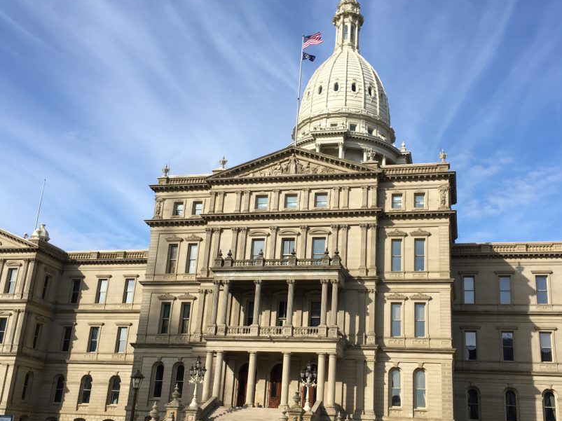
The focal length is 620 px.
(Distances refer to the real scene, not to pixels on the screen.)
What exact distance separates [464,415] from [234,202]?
26.7m

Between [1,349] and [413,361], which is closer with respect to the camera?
[413,361]

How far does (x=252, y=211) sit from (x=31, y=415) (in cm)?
3006

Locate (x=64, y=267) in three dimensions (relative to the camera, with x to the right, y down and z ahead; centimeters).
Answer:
(-2261, 597, 6584)

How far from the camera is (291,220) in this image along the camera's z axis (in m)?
51.8

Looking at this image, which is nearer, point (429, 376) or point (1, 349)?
point (429, 376)

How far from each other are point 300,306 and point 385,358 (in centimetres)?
784

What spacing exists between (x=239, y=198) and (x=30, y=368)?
1065 inches

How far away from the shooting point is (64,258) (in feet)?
215

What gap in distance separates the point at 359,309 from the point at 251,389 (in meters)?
10.2

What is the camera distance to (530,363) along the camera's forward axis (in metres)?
51.3

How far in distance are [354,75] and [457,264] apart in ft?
103

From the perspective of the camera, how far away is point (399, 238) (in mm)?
49476

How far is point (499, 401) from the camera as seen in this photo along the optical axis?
50794 mm

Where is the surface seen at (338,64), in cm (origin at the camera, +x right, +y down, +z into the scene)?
(737, -1848, 7953)

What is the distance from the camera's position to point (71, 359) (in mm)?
61492

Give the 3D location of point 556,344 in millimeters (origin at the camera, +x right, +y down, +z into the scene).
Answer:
(23322, 11335, 51361)

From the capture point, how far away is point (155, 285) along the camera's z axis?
5447 cm

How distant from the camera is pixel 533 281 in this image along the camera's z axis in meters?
53.8

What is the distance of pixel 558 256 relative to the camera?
53456mm

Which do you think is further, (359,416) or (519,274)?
(519,274)
